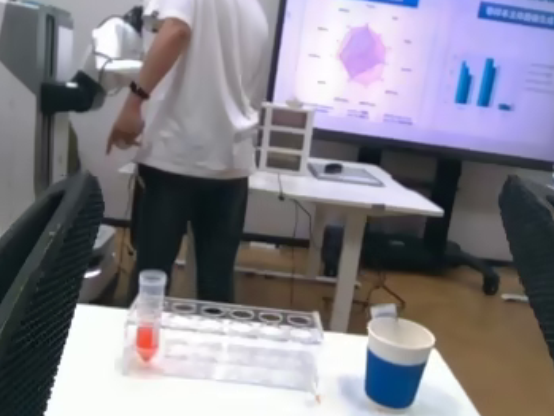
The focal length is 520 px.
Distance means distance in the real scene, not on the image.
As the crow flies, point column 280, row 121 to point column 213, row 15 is 0.82 m.
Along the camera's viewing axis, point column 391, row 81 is 3.16 m out.
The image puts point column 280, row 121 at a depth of 2.22 m.
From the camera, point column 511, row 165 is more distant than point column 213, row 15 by 1.83 m.
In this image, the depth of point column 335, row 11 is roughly 3.06 m.
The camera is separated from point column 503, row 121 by 3.22 m.
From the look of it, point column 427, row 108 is 3.20 m from the camera.
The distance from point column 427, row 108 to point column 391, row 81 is 0.28 m.
